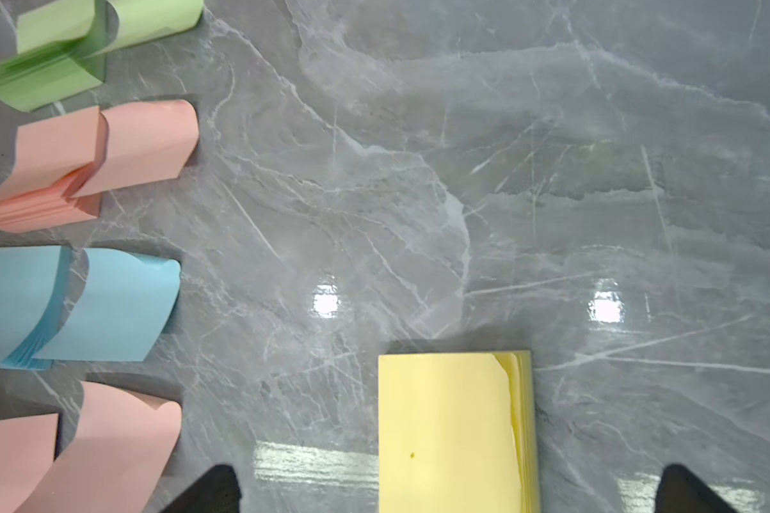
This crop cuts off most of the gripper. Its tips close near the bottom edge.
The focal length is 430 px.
forward distance from the gripper tips along the gripper's axis to the curled pink page at (151,130) = 9.2 inches
jaw alignment to the curled pink page at (151,130) = 8.1 inches to the left; 0.8 inches up
forward end effector travel left to the blue page at (15,300) = 7.1 inches
the blue page at (15,300) sideways correction = 11.7 inches to the left
